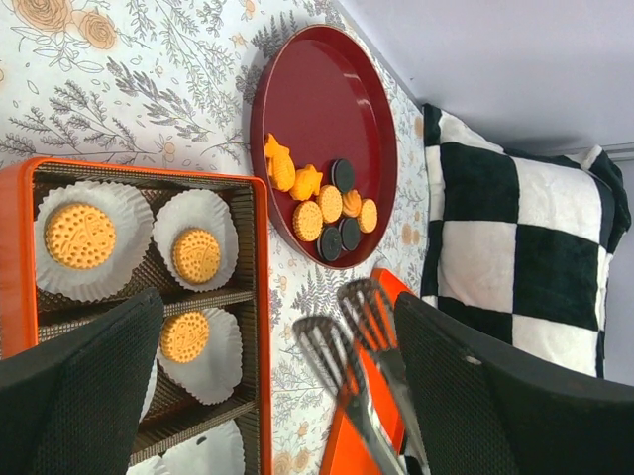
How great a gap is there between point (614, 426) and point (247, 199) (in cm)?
35.8

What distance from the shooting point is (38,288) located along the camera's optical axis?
271mm

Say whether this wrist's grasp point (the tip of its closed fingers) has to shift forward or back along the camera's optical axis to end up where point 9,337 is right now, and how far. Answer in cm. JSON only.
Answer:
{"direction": "forward", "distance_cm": 10.5}

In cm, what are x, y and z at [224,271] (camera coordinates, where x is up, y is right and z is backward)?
(-3.2, -8.8, -39.5)

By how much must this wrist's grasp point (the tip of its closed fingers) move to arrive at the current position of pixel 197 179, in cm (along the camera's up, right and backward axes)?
(6.7, -8.4, -19.1)

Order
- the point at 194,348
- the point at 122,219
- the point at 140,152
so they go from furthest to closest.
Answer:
the point at 194,348, the point at 140,152, the point at 122,219

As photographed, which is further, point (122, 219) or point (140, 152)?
point (140, 152)

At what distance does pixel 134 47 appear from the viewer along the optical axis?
13.41 inches

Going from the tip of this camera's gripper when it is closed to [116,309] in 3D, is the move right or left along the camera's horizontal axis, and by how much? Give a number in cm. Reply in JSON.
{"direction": "left", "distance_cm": 4.4}

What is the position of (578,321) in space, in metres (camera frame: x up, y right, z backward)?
(-0.137, 0.425, -0.723)

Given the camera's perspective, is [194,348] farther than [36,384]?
Yes

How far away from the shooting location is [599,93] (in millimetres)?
736

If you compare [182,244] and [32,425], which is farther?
[182,244]

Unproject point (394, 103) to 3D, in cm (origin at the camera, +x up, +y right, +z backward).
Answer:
(22.2, 12.7, -71.8)

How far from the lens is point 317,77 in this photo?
21.32 inches

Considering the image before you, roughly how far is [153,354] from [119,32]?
0.30 meters

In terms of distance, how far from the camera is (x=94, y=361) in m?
0.09

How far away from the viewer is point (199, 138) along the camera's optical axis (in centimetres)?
39.6

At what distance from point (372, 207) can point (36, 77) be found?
0.45m

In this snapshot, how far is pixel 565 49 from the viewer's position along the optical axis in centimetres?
64.4

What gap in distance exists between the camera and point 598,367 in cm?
74.6

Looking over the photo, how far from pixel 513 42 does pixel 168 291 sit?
0.60 metres

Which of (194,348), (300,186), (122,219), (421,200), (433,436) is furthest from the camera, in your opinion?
(421,200)

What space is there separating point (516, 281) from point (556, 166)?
0.24 meters

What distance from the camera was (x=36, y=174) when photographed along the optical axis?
0.26 metres

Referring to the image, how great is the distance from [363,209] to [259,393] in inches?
12.08

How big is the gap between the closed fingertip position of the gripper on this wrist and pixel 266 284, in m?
0.24
